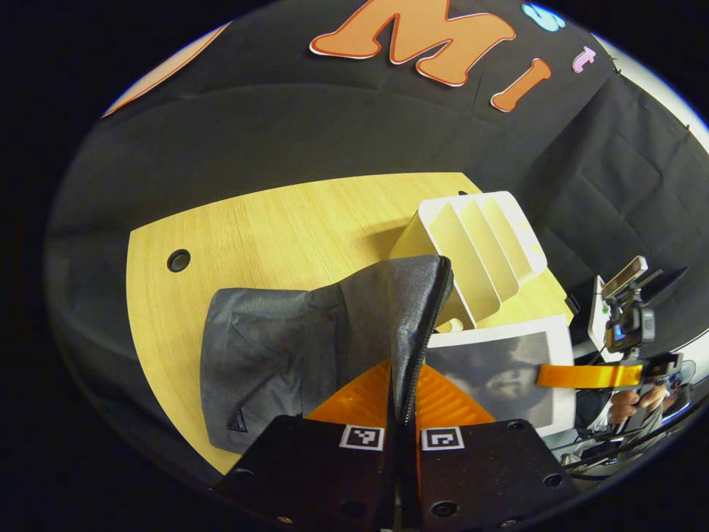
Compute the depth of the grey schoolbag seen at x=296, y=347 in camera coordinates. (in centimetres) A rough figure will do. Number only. 34
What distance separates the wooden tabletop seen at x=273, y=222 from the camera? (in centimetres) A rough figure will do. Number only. 50
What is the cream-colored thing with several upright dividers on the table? It looks like a desk organizer or file holder.
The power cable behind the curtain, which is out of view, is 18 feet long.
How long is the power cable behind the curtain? 18 feet
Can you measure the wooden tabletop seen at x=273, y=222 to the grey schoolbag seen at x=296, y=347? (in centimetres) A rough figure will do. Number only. 31
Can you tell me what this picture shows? A gripper with orange fingers holds the edge of a gray fabric bag over a wooden table, with a cream-colored divided organizer and a black-and-white picture nearby and dark cloth hung behind.
